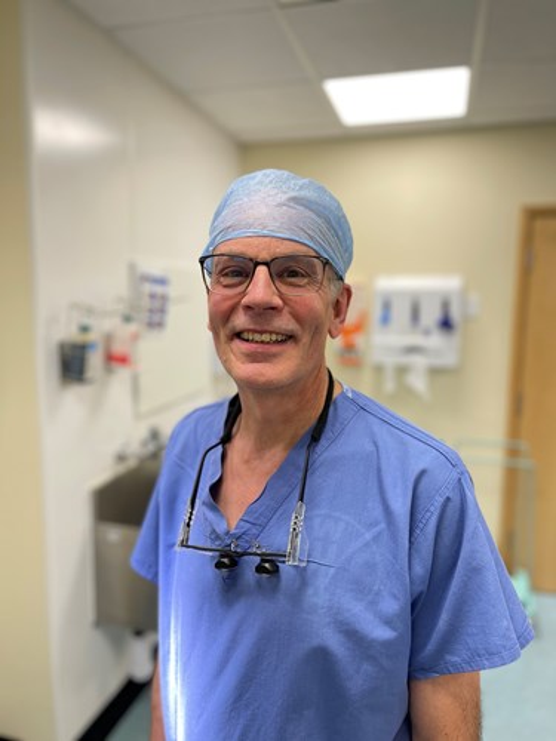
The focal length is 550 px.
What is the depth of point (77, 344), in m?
1.761
